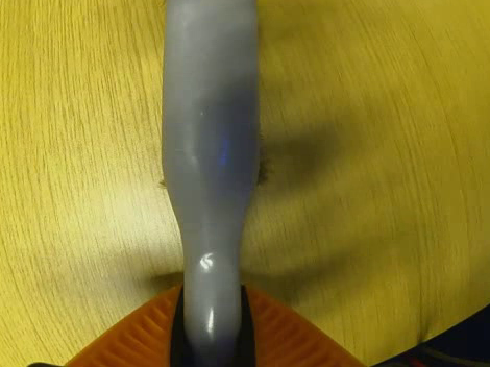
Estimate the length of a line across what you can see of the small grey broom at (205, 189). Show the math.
Real span ≈ 2.9 cm
Opposite edges: (168, 189), (252, 189)
Apparent span = 252 − 168 = 84 px
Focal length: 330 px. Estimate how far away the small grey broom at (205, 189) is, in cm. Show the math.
Distance from the camera = focal length × real span ÷ apparent span = 330 × 2.9 ÷ 84 = 11.4 cm
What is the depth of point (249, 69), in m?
0.113
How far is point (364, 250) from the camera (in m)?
0.161
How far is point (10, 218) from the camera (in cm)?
14.5
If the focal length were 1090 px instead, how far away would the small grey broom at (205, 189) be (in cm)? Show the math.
Distance from the camera = focal length × real span ÷ apparent span = 1090 × 2.9 ÷ 84 = 37.6 cm
